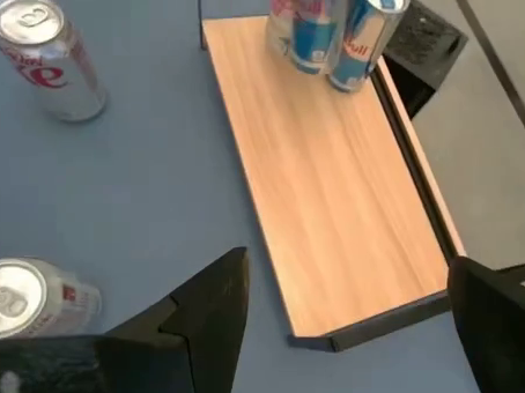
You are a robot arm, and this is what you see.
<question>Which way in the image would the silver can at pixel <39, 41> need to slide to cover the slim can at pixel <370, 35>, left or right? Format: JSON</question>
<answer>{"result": "right"}</answer>
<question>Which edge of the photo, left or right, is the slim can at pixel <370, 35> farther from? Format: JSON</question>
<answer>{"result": "left"}</answer>
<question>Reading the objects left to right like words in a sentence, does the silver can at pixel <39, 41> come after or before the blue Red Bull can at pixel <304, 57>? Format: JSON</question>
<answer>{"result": "before"}</answer>
